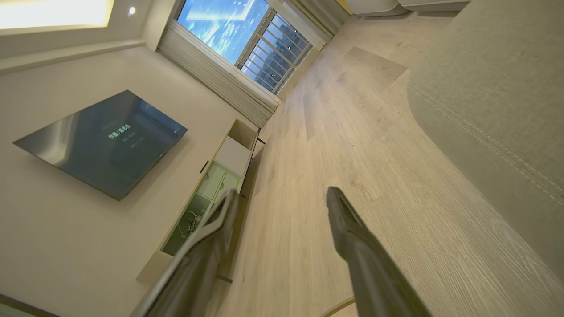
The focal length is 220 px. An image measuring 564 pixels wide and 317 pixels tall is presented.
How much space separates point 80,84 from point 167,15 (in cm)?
176.3

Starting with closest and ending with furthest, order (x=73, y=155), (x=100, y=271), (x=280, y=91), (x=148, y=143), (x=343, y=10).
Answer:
1. (x=100, y=271)
2. (x=73, y=155)
3. (x=148, y=143)
4. (x=343, y=10)
5. (x=280, y=91)

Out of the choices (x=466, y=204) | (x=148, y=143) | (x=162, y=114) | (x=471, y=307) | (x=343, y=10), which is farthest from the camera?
(x=343, y=10)

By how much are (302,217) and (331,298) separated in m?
0.451

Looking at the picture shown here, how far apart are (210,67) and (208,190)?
2.586m

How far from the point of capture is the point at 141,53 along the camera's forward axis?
3.179 m

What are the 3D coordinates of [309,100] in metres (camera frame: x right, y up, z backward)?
(0.289, 0.609, -2.336)

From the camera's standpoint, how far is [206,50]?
3.466 meters

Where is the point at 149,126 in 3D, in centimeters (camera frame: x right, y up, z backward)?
(-129.7, 31.2, -215.7)

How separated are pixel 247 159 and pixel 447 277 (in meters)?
1.991

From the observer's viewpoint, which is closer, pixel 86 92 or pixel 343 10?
pixel 86 92

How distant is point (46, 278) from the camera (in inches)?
42.41

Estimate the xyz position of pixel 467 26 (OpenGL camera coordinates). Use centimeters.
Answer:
(26.7, 19.1, -30.9)

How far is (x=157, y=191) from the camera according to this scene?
183.8cm

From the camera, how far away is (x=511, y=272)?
39.5 cm

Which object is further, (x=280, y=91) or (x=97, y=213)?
(x=280, y=91)

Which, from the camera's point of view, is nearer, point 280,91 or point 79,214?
point 79,214

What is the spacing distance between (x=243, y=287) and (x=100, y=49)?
315.1cm

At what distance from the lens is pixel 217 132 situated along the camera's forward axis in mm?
2999

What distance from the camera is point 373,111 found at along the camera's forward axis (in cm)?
114.3

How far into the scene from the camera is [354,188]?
0.919 metres

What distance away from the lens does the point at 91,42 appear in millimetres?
2606

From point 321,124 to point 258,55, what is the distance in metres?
2.580
